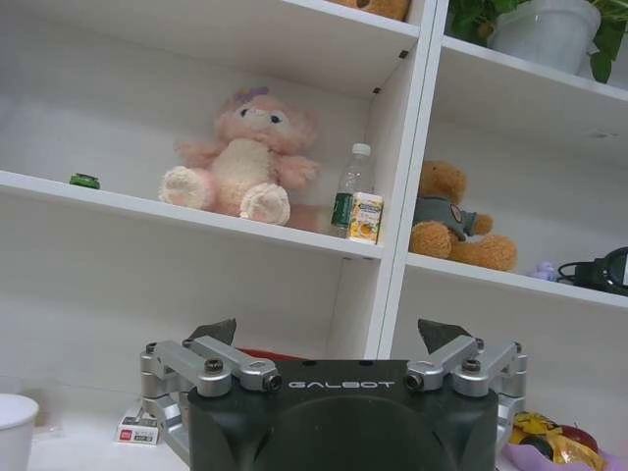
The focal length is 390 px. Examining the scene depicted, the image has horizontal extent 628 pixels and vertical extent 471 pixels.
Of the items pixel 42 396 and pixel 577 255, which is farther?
pixel 577 255

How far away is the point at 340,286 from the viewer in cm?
75.8

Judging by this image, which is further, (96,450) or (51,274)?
(51,274)

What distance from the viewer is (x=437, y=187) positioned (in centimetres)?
72.0

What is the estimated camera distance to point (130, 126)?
73.1 centimetres

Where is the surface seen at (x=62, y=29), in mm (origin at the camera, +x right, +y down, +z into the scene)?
(-470, -395, 720)

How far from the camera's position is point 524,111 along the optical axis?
73.1cm

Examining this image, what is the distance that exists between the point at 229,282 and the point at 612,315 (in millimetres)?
865

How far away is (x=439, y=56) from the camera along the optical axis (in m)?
0.582

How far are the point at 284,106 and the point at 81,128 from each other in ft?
1.266

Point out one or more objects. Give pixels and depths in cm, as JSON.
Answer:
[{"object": "green toy", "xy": [85, 180], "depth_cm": 54.3}]

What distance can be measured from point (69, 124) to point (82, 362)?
446mm

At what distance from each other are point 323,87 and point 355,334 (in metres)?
0.500

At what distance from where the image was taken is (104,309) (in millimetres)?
710

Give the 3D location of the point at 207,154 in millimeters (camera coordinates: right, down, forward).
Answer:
(-176, -144, 656)

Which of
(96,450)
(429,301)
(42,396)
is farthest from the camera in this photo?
(429,301)

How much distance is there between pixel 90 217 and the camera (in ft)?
2.339

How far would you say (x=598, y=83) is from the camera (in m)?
0.631
